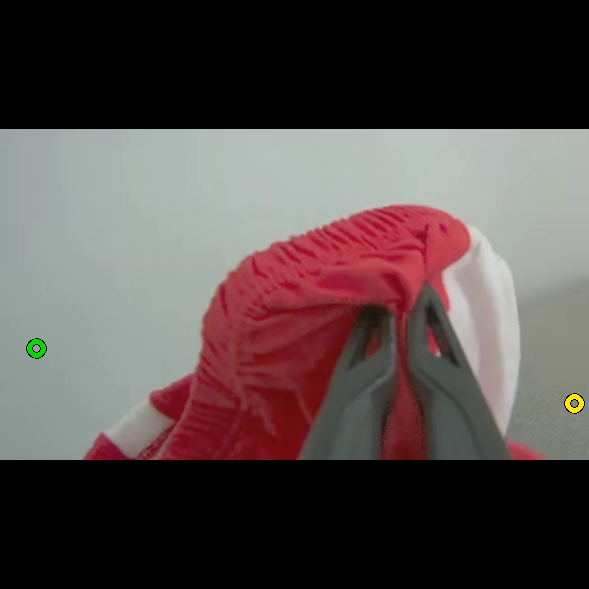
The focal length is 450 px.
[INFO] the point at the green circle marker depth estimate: 488 mm.
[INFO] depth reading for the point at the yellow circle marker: 503 mm.
